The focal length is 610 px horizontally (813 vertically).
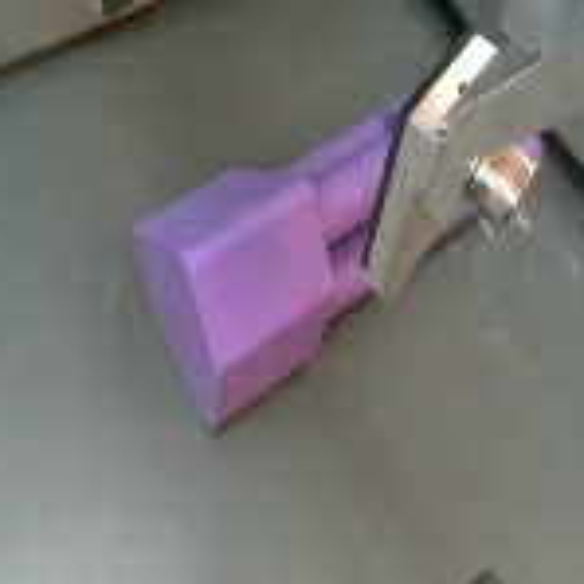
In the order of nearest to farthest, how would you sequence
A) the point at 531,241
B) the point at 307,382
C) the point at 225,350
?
the point at 225,350
the point at 307,382
the point at 531,241

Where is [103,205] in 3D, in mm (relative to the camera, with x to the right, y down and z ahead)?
(-71, -24, 224)

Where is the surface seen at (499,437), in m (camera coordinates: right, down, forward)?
(0.067, 0.035, 0.212)

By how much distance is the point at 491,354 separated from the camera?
0.223m

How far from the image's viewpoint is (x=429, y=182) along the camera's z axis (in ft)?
0.364

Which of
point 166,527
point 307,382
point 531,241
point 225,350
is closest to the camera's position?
point 225,350

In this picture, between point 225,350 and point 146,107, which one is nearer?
point 225,350

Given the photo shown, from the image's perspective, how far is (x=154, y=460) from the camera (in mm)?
193

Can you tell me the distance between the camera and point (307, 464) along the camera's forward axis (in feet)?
0.656

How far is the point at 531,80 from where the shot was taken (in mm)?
93

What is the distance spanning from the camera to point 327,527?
0.636 ft

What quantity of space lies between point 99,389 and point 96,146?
0.254 feet

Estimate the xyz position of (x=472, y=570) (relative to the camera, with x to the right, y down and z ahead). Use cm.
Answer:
(5.3, 6.2, 19.5)

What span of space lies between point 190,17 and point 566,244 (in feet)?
0.557

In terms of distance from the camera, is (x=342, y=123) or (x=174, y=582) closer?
(x=174, y=582)

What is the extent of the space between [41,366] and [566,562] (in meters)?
0.171

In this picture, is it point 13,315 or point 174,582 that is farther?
point 13,315

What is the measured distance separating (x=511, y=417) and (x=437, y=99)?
13.0 cm

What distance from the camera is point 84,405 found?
19.6 centimetres

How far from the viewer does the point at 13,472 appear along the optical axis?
18.5 centimetres

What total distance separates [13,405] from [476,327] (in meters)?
0.159

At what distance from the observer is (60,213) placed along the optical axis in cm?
22.1

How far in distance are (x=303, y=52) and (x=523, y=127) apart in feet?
0.590
